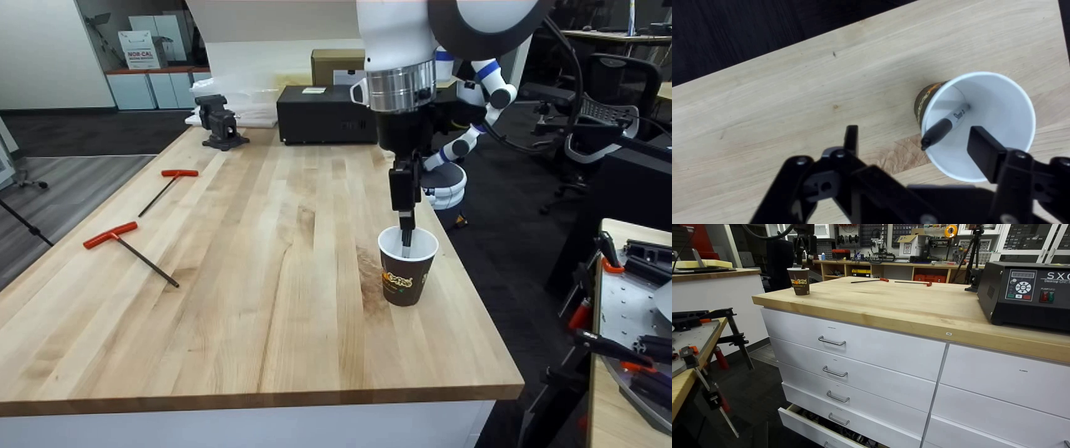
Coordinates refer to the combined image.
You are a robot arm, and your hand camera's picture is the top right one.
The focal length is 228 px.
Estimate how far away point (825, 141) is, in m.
0.29
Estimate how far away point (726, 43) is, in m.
1.11
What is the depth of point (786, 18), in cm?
109.4
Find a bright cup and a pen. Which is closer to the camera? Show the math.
Bright cup: at (996, 108), depth ≈ 20.6 cm
Pen: at (942, 127), depth ≈ 18.3 cm
Depths: 18.3 < 20.6
Closer to the camera: pen
